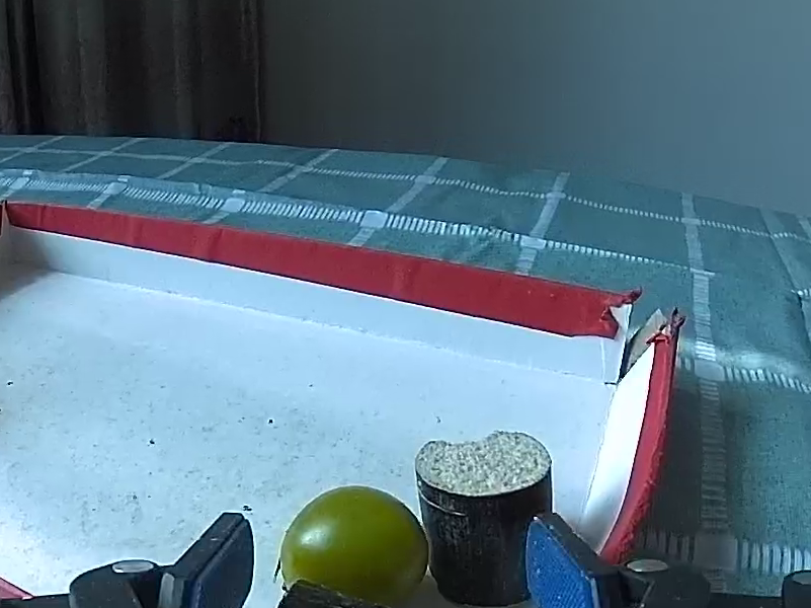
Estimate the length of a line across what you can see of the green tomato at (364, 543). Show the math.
Physical span: about 3.2 cm
Edge pixels: (288, 528), (427, 556)
Span in the image = sqrt((427 - 288)^2 + (556 - 528)^2) = 142 px
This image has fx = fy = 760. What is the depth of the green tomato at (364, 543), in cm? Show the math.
Depth = focal length * physical span / span in the image = 760 * 3.2 / 142 = 17.1 cm
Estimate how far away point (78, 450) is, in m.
0.234
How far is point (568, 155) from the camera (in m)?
1.062
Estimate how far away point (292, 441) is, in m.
0.243
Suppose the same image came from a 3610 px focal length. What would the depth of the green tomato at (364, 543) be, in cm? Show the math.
Depth = focal length * physical span / span in the image = 3610 * 3.2 / 142 = 81.4 cm
